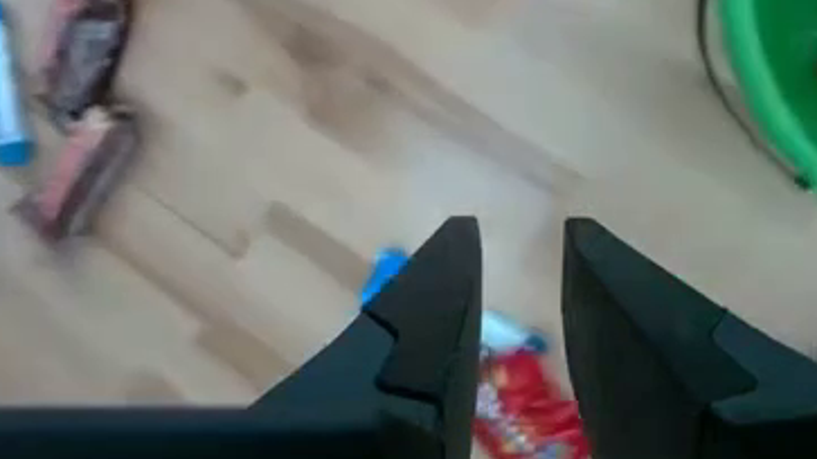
- L/R offset to the green basket at (809, 163) from the tips?
- Just about 8.6 cm right.
- How far does the hand have to reach forward to get level with the green basket at (809, 163)?
- That'd be 9.5 cm.
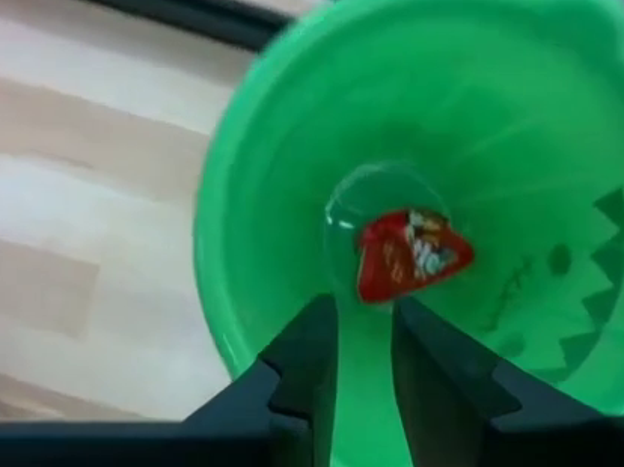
- L/R offset to the green basket at (299, 151) from the tips?
- Just about 2.3 cm left.
- How far does the hand have to reach forward to get level with the green basket at (299, 151)?
- That'd be 11.7 cm.
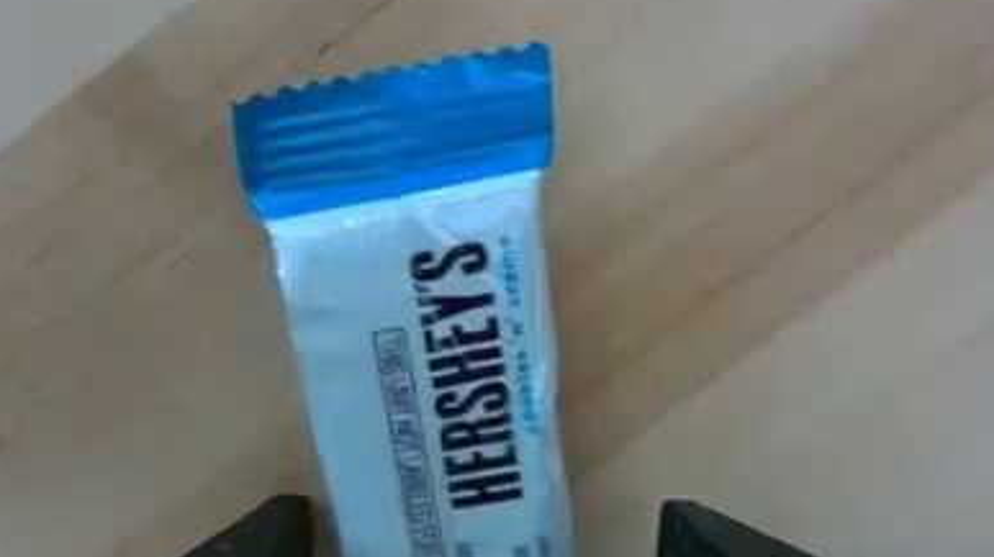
- L/R offset to the light blue-and-white candy bar at (440, 409) from the tips?
- Just about 0.6 cm left.
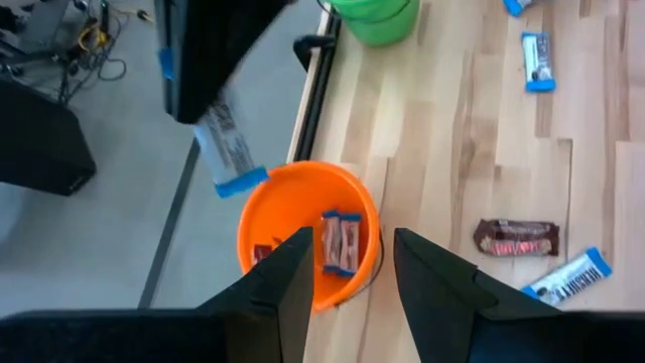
- L/R offset to the blue-and-white candy at (228, 151) from the tips?
- Just about 6.6 cm left.
